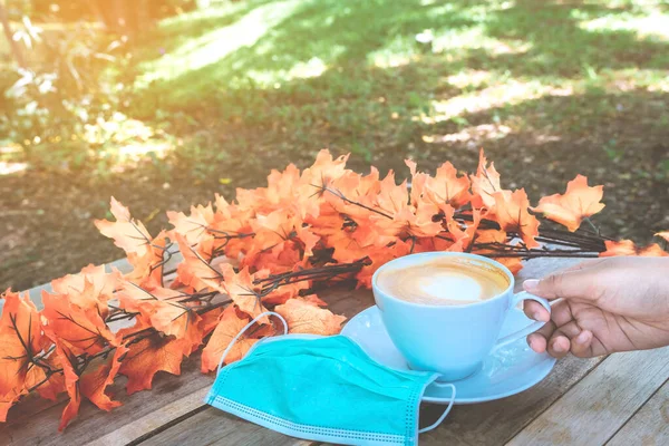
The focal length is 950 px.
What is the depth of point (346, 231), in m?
0.82
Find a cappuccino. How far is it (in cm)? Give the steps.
Pixel: (444, 282)
Edge pixels: (377, 282), (508, 281)
Apparent size = √((508 - 377)² + (282 - 281)²) = 131 px
True size ≈ 9.3 cm
Depth = focal length × true size / apparent size = 950 × 9.3 / 131 = 67.4 cm
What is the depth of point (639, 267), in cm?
67.5
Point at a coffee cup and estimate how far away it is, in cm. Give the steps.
Pixel: (447, 310)
Edge pixels: (374, 294), (543, 323)
Apparent size = √((543 - 374)² + (323 - 294)²) = 171 px
True size ≈ 11.7 cm
Depth = focal length × true size / apparent size = 950 × 11.7 / 171 = 65.0 cm
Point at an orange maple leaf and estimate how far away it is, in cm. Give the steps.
Pixel: (69, 384)
Edge pixels: (66, 346), (66, 426)
Apparent size = 426 - 346 = 80 px
True size ≈ 5.6 cm
Depth = focal length × true size / apparent size = 950 × 5.6 / 80 = 66.5 cm
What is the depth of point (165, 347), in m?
0.71
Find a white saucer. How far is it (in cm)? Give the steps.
Pixel: (473, 388)
Edge pixels: (341, 332), (546, 375)
Apparent size = √((546 - 341)² + (375 - 332)²) = 209 px
True size ≈ 14.8 cm
Depth = focal length × true size / apparent size = 950 × 14.8 / 209 = 67.3 cm
